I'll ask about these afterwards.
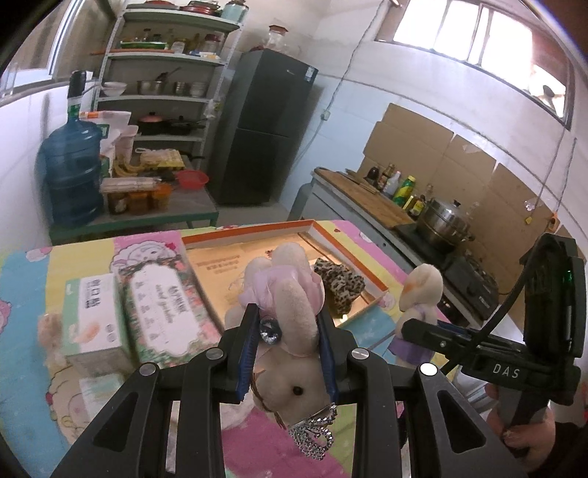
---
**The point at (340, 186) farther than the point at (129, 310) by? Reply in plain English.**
I'd say 980 mm.

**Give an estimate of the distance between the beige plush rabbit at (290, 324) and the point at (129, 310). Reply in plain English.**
Roughly 184 mm.

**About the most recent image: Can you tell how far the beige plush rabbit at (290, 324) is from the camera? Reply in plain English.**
95 mm or so.

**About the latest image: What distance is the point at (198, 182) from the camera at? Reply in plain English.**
1086 mm from the camera.

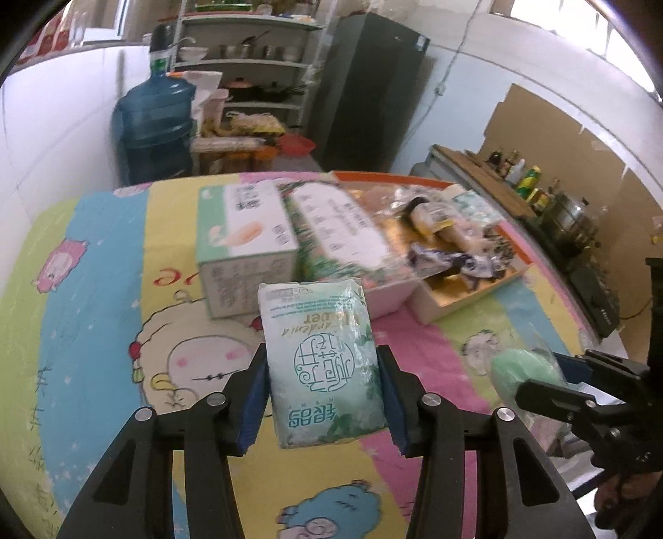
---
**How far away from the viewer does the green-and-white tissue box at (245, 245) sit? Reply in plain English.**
The green-and-white tissue box at (245, 245) sits about 153 mm away.

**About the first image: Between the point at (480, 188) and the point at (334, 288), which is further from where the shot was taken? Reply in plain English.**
That would be the point at (480, 188).

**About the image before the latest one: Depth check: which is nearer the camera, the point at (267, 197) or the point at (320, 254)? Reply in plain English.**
The point at (320, 254) is in front.

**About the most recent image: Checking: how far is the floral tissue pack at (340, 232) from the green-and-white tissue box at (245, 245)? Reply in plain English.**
Somewhere around 76 mm.

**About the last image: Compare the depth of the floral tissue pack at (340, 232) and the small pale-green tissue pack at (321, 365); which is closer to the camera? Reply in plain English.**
The small pale-green tissue pack is nearer the lens.

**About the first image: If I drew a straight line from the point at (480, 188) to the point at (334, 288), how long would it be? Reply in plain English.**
About 1310 mm, straight-line.

